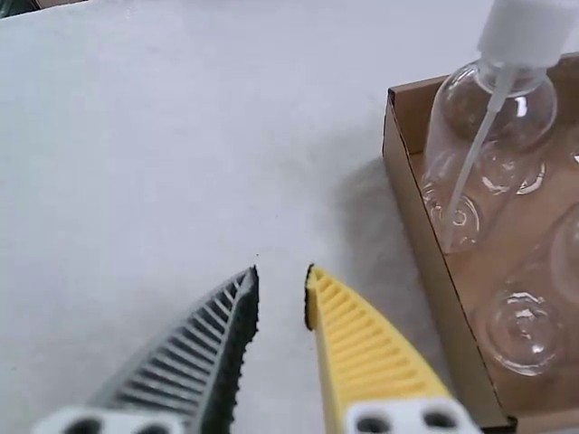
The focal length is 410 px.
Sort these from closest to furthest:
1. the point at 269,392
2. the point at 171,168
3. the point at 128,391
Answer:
1. the point at 128,391
2. the point at 269,392
3. the point at 171,168

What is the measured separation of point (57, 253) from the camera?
10.60 inches

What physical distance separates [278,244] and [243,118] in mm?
109

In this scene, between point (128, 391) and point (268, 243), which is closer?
point (128, 391)

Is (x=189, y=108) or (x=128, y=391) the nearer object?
(x=128, y=391)

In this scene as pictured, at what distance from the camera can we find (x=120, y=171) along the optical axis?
296mm

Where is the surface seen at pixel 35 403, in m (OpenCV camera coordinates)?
(-0.143, 0.104, 0.229)

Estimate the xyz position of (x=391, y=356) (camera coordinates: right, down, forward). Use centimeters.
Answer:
(2.4, 3.3, 9.7)

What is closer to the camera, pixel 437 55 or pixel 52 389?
pixel 52 389

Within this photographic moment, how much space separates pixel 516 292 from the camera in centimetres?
23.8

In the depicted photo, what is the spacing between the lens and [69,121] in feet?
1.08

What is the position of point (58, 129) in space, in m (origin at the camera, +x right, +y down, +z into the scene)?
(-0.185, -0.071, 0.327)

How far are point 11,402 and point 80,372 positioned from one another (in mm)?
43

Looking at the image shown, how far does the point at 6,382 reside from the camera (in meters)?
0.24

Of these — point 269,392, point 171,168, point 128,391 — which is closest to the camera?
point 128,391

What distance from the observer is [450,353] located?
0.21 m

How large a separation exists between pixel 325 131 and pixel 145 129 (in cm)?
13.8

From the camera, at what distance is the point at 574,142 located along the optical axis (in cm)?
27.7

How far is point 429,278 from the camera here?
0.22 m

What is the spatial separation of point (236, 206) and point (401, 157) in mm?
111

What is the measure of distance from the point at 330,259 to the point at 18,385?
196 mm

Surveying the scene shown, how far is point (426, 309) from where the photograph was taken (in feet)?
0.76

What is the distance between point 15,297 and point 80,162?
0.10 meters
